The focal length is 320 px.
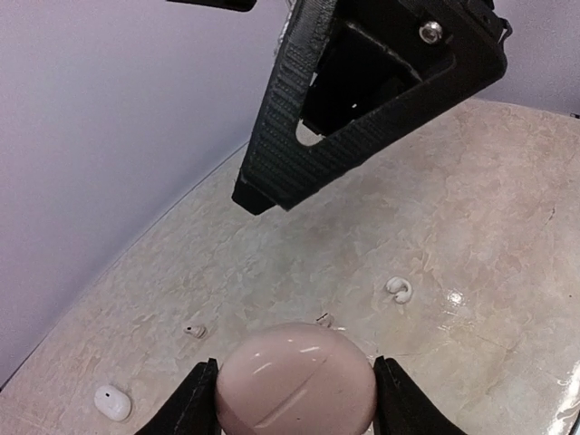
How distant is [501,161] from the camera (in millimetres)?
377

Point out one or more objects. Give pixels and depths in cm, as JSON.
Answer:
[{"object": "table", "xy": [507, 227], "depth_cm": 30.6}, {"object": "pink charging case", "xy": [294, 376], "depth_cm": 7.9}]

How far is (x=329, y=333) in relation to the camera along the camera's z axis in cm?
8.7

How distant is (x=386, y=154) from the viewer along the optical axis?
19.06 inches

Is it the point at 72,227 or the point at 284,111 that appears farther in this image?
the point at 72,227

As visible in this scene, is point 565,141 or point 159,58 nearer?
point 565,141

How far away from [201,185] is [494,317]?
0.57 meters

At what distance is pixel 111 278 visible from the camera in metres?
0.54

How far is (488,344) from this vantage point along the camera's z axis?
0.23 metres

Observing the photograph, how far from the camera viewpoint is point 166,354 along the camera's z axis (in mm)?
364

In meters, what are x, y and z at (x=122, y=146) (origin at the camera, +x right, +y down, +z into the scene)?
(-0.332, -0.142, 0.563)

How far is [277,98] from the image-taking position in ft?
0.29

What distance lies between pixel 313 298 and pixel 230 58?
1.874ft

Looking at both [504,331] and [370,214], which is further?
[370,214]

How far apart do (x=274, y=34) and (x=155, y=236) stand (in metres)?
0.55

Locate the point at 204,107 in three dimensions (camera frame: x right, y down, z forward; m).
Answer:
(-0.189, -0.242, 0.657)

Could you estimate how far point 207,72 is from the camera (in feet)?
2.08

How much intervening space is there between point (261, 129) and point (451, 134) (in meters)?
0.47
